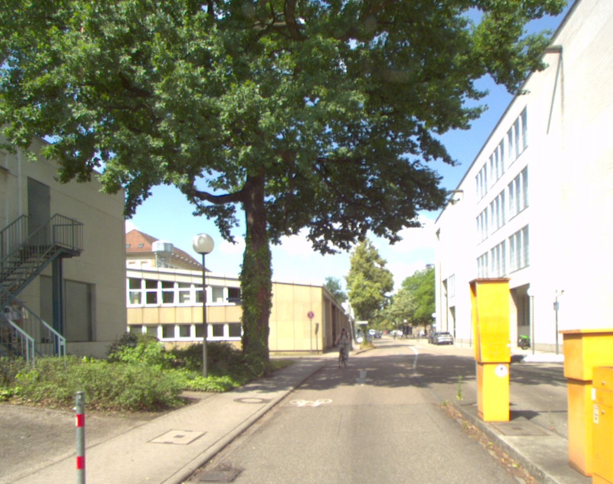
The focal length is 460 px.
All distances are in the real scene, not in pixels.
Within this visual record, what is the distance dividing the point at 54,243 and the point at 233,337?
1804cm

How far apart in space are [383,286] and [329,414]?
3774cm

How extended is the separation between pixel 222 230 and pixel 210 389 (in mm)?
9467

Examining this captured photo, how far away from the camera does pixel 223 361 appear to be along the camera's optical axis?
13.3 meters

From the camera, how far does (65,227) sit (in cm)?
1711

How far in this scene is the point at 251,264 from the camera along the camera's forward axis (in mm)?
14824

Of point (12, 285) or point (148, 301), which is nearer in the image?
point (12, 285)

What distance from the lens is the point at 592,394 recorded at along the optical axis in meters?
3.39

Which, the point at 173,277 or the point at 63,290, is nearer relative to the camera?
the point at 63,290

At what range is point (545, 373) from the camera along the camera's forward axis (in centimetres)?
1371

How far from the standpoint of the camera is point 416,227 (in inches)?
737

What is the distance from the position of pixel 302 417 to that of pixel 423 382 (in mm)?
4993

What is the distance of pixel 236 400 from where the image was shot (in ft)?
33.8

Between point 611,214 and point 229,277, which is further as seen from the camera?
point 229,277

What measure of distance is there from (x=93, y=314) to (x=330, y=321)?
3060cm

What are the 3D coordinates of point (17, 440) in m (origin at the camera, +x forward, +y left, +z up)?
(6.16, 3.97, -2.72)

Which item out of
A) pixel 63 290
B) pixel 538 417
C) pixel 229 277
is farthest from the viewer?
pixel 229 277

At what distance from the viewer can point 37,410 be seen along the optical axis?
7.67 m

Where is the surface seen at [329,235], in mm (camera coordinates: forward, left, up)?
(19728, -1004, 163)

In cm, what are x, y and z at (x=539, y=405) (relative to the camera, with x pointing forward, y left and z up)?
(825, -452, -311)

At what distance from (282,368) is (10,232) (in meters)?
10.4

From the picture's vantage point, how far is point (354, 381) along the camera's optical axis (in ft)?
43.0

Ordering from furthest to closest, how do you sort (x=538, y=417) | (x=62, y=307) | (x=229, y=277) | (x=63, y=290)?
(x=229, y=277) → (x=63, y=290) → (x=62, y=307) → (x=538, y=417)
